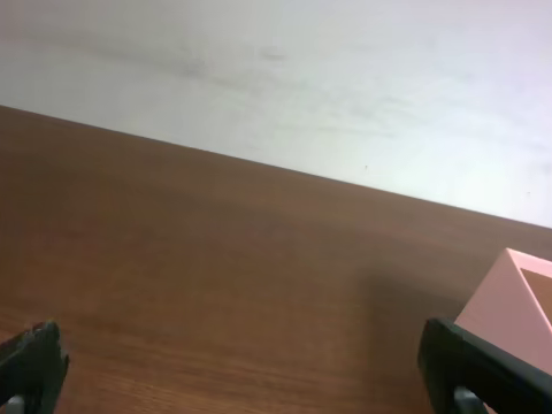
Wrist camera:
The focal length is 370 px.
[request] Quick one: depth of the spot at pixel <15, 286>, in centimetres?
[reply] ~29 centimetres.
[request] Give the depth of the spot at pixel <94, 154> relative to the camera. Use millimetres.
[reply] ~523 millimetres.
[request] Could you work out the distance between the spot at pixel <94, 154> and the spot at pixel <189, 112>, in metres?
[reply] ~0.16 metres.
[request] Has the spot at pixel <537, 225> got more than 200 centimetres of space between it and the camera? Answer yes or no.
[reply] No.
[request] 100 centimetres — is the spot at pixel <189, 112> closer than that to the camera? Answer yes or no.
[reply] Yes.
